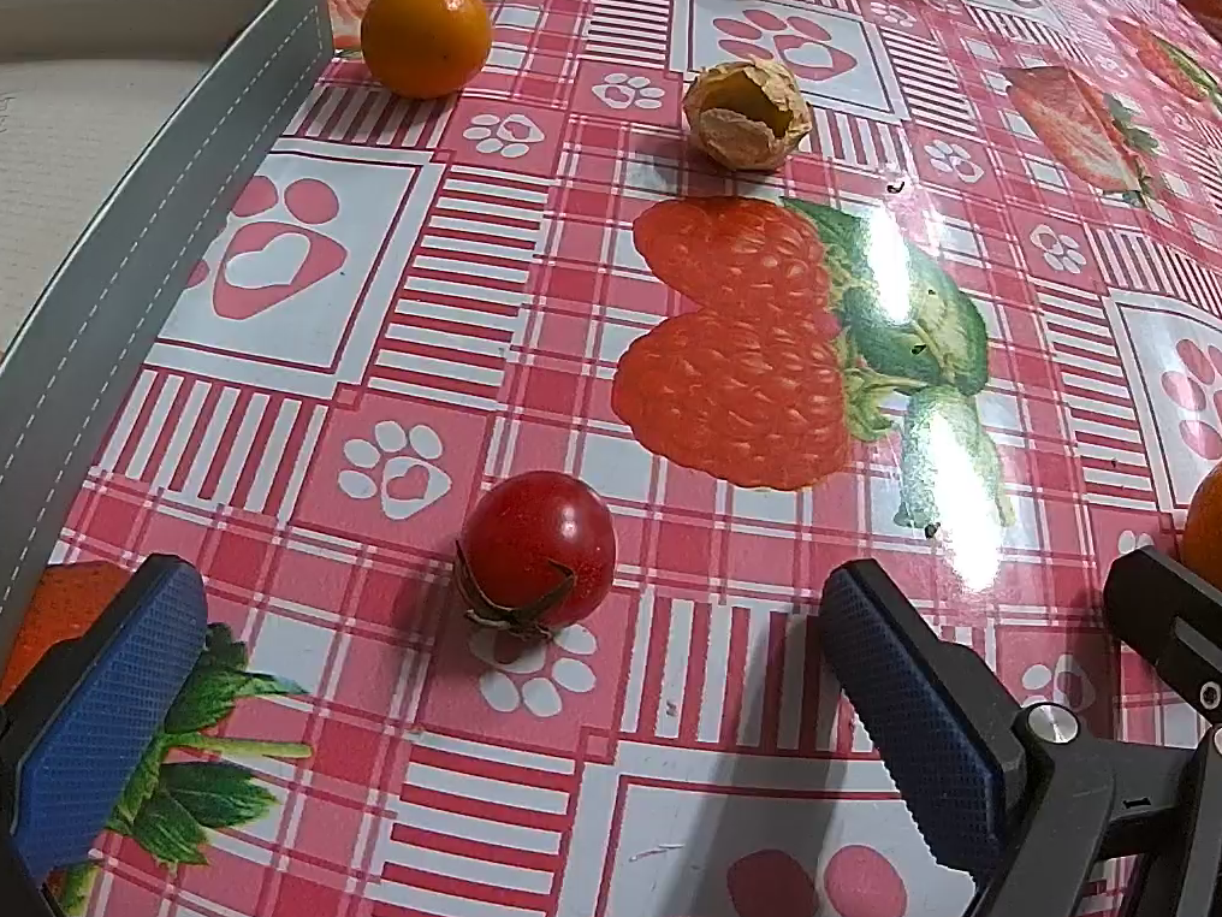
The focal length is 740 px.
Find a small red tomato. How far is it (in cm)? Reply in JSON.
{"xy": [535, 548], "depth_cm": 9.7}
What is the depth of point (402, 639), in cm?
10.9
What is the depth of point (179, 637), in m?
0.096
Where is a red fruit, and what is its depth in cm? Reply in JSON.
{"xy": [742, 401], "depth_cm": 13.6}
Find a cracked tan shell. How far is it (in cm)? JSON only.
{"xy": [748, 113], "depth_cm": 16.0}
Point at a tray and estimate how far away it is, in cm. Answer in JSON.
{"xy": [13, 161], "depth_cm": 17.4}
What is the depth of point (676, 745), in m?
0.099
